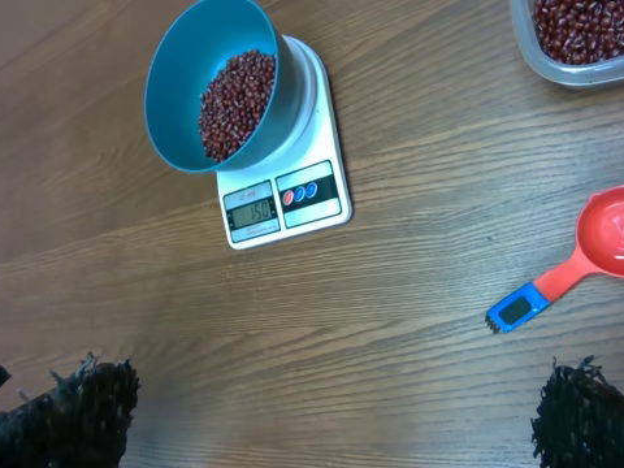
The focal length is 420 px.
Where along the depth axis is the scoop located at (619, 241), counting from the camera?
(1) 79.2 centimetres
(2) 30.0 centimetres
(3) 128.8 centimetres
(4) 48.7 centimetres
2
how far left-right is the scoop located at (619, 241) relative to the hand
(1) left: 19.8 centimetres
(2) right: 19.8 centimetres
2
